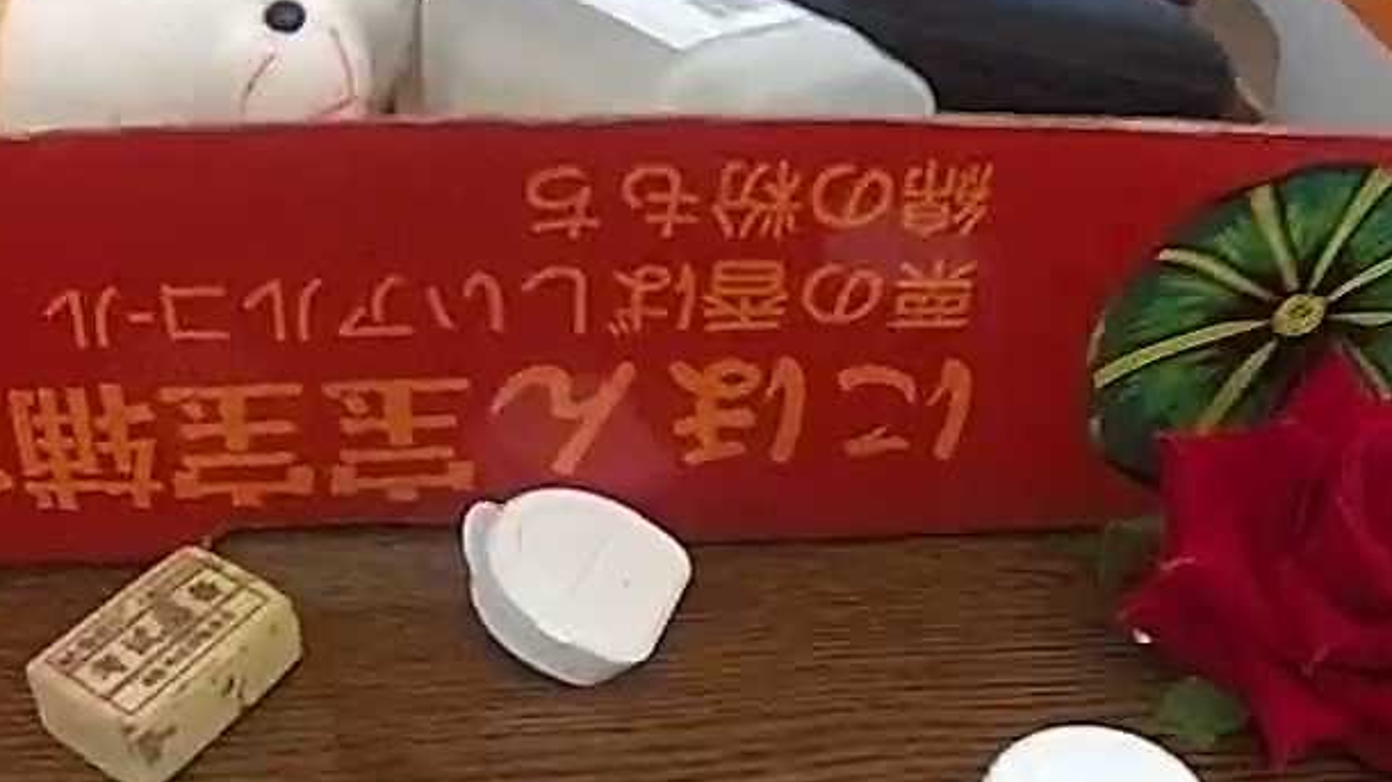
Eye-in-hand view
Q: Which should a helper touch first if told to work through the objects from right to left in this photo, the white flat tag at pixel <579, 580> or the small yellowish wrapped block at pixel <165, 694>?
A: the white flat tag
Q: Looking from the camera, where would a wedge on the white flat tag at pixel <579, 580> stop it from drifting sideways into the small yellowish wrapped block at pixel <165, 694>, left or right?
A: left
